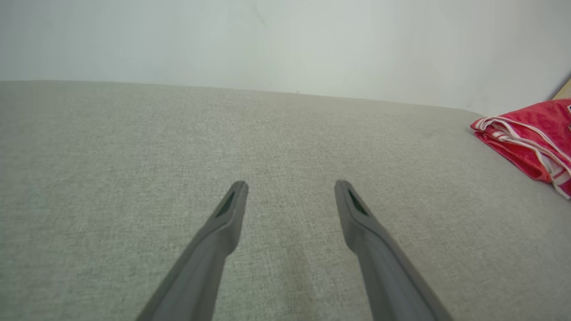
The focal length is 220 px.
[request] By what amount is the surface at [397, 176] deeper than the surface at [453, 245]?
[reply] 53 mm
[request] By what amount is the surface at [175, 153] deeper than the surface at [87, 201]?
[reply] 48 mm
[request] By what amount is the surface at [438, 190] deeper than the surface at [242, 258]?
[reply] 78 mm
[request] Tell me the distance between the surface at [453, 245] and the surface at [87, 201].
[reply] 244 mm
